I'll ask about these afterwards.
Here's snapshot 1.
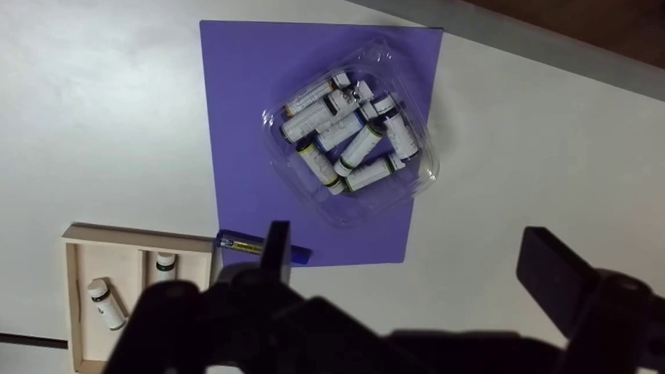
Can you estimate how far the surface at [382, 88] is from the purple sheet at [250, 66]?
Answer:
Roughly 5.9 in.
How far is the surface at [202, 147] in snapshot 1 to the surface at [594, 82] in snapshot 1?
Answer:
Roughly 19.1 in.
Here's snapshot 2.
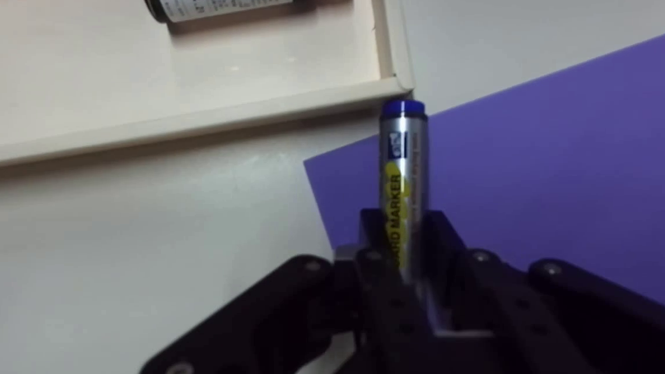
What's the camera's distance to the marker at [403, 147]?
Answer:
Roughly 6.1 in.
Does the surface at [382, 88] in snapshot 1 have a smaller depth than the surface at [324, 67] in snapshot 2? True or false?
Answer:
False.
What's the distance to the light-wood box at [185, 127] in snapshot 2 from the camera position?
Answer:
Roughly 6.2 in.
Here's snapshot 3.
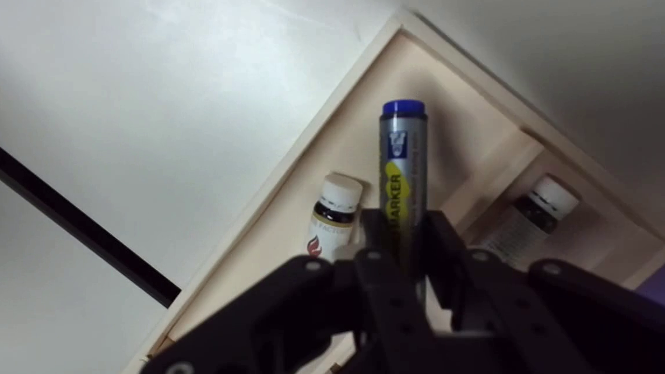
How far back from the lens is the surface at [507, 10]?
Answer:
Roughly 8.3 in.
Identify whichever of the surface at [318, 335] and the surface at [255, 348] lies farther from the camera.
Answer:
The surface at [318, 335].
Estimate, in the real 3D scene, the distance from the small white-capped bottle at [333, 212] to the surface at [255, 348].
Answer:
Roughly 5.4 in.
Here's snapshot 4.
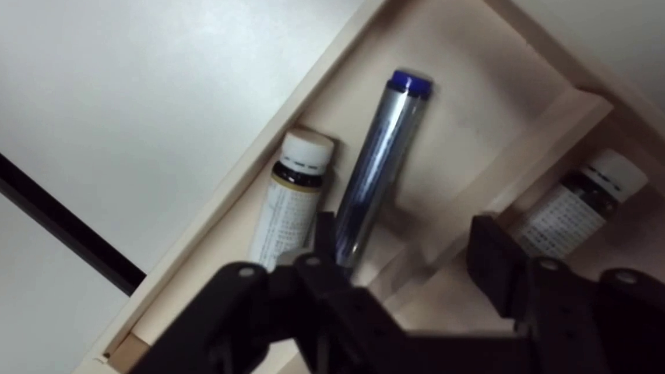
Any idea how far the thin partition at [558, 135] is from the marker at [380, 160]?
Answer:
Roughly 2.7 in.
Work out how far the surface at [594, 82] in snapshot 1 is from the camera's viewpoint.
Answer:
Roughly 20.9 in.
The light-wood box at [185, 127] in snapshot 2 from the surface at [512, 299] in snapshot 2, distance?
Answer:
Roughly 4.8 in.
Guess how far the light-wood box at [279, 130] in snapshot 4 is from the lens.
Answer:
Roughly 7.0 in.
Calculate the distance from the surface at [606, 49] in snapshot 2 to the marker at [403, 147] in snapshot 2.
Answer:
Roughly 4.2 in.
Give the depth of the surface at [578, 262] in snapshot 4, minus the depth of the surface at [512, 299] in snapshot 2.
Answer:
4.0 in.
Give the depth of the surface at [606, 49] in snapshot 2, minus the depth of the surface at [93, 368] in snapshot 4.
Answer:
-1.6 in.
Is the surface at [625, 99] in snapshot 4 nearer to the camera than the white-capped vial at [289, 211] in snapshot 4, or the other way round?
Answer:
The surface at [625, 99] in snapshot 4.
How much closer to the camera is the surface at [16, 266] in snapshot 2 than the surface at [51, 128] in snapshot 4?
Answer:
1.2 in.
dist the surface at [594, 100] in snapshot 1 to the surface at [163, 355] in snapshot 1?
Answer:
Roughly 23.7 in.
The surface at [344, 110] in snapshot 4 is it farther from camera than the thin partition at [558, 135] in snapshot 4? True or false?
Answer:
True.
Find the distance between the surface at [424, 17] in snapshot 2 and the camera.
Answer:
Roughly 7.3 in.
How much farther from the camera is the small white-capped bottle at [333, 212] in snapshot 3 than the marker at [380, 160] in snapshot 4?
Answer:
1.8 in.
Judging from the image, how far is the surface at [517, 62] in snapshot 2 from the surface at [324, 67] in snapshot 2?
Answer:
Roughly 3.2 in.
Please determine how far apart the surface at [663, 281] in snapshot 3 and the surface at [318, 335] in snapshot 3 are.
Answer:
Roughly 8.7 in.
